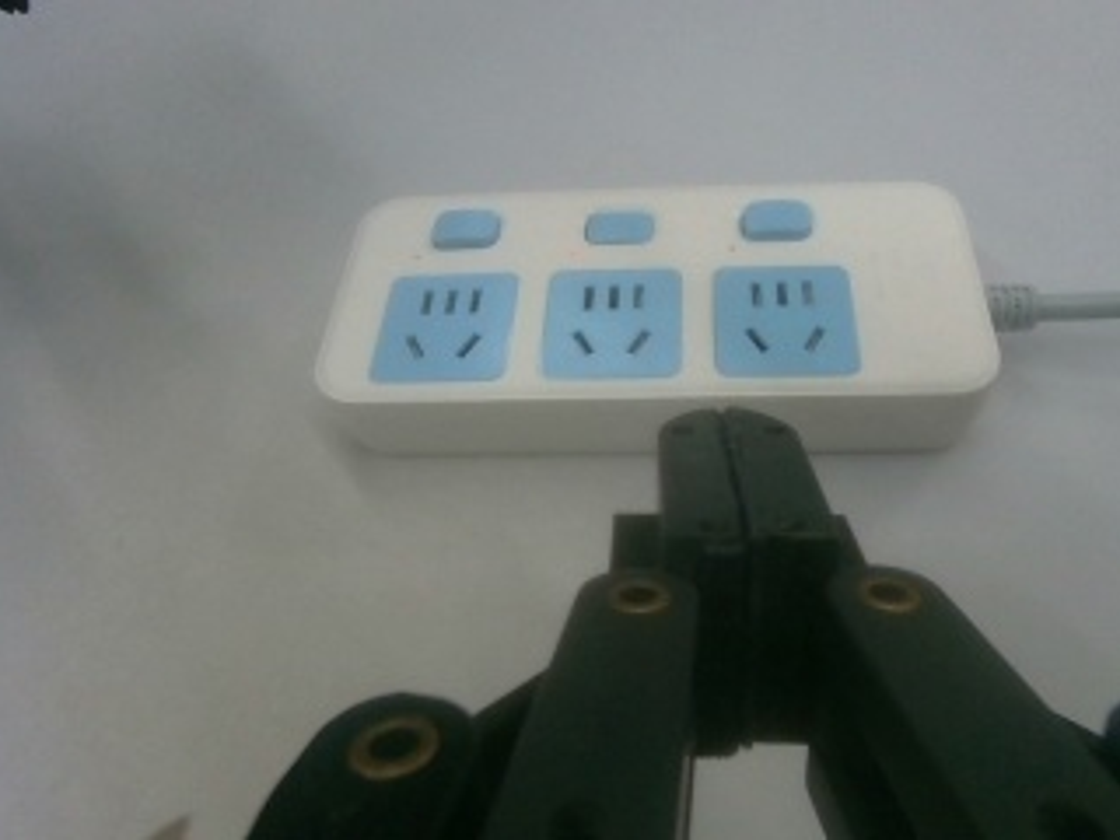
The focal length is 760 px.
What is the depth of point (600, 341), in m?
0.186
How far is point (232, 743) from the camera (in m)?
0.172
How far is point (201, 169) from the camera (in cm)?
27.0
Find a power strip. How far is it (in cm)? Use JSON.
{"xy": [554, 320], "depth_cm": 19.0}
